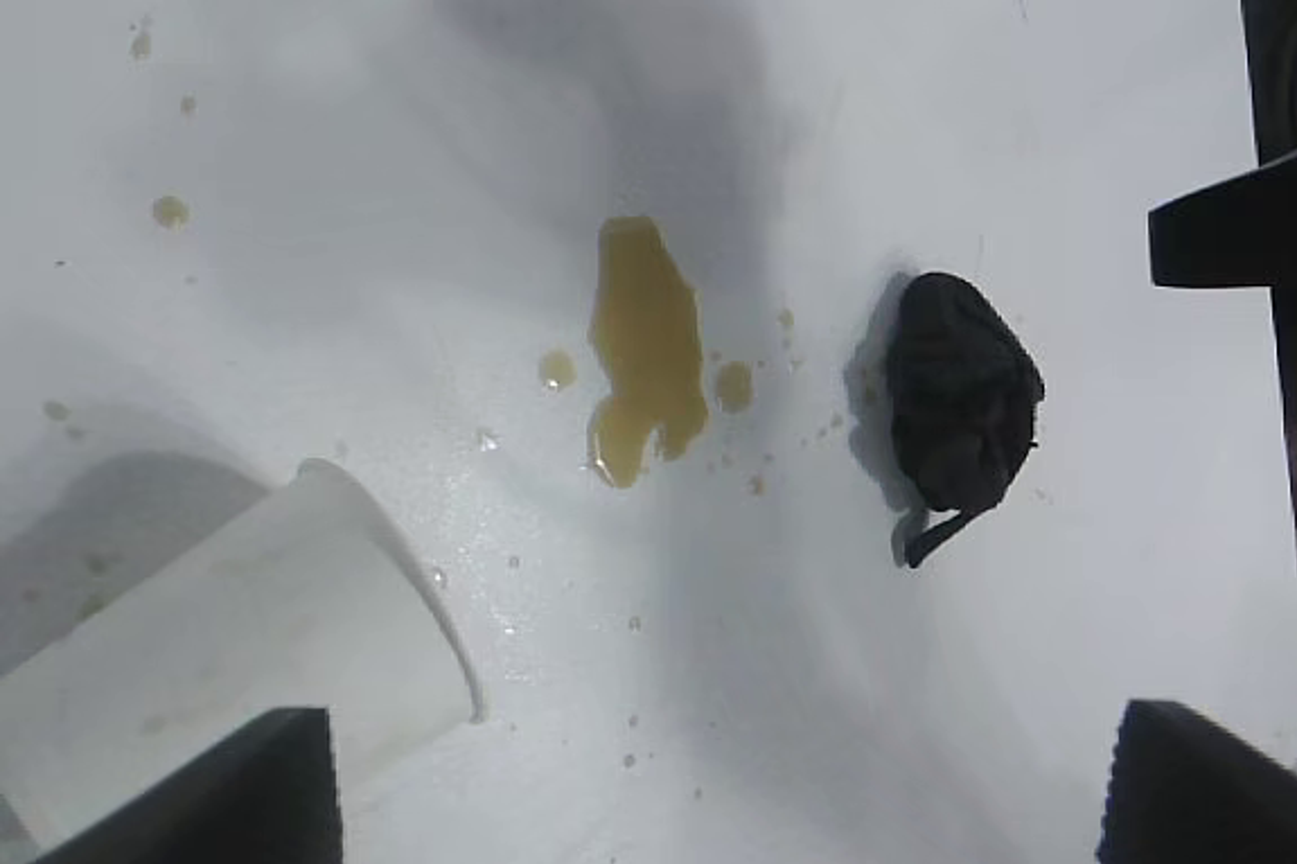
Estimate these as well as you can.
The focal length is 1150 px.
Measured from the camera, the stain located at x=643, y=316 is 37.0 cm away.
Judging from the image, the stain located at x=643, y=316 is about 7.1 cm long.
